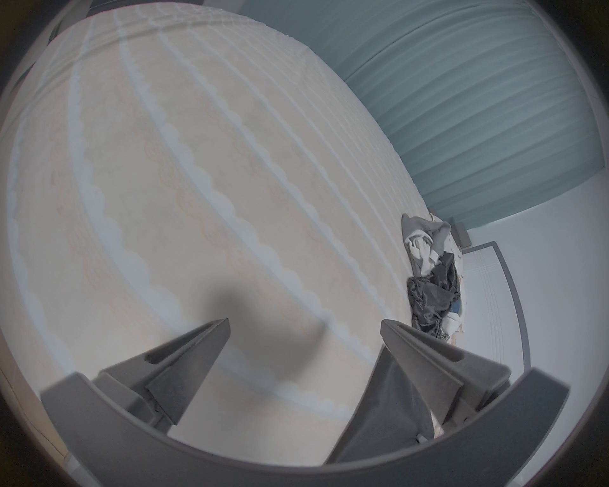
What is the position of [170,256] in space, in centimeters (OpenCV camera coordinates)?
(-8.5, 0.9, 8.8)

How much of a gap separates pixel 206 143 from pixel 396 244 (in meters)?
0.383

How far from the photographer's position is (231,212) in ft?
0.410

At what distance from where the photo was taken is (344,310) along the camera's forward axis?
174 millimetres

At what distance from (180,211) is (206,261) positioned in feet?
0.132

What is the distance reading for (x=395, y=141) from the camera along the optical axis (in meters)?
1.104

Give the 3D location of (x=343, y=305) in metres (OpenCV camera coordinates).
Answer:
(0.046, 0.070, 0.176)

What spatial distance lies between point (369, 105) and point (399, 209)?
1183 millimetres

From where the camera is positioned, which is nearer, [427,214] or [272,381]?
[272,381]

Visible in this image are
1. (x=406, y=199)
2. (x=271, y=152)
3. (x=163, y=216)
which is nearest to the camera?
(x=163, y=216)

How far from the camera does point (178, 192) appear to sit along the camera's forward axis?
100 mm

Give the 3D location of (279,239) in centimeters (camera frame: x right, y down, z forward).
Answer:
(-2.1, -0.3, 14.7)

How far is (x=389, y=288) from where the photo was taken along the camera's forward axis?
26.1 cm

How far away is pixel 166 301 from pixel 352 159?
369 millimetres

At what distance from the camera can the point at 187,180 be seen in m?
0.107

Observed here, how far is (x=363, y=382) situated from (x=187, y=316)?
8.25 inches

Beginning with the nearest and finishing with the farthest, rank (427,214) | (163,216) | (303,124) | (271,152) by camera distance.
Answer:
(163,216), (271,152), (303,124), (427,214)

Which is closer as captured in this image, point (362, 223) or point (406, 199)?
point (362, 223)

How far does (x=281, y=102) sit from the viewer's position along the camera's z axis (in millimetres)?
219

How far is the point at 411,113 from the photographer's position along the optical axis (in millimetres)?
907

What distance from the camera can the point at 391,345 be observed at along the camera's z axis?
0.083 m

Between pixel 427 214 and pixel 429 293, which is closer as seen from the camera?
pixel 429 293

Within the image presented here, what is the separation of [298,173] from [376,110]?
1.412 m
